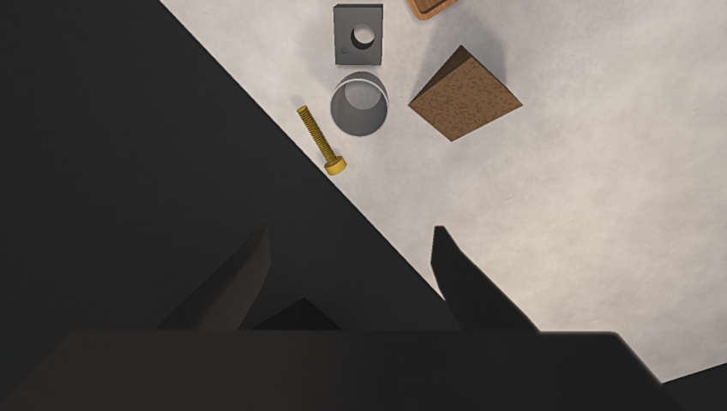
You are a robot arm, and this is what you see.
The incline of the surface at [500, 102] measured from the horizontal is 38 degrees.
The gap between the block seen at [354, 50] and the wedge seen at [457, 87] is 6.5 cm.
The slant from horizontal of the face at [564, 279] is 0 degrees.
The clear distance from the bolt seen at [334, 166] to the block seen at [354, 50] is 7.4 cm.
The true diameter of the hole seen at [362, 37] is 2.7 cm.
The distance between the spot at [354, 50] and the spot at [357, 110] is 8.9 cm.
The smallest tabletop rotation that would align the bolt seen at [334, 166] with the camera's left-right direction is 63 degrees.
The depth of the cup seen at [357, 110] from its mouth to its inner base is 7.3 cm.
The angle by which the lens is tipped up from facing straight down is 32 degrees.
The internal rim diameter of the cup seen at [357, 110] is 6.6 cm.
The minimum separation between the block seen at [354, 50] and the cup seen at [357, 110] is 0.9 cm.
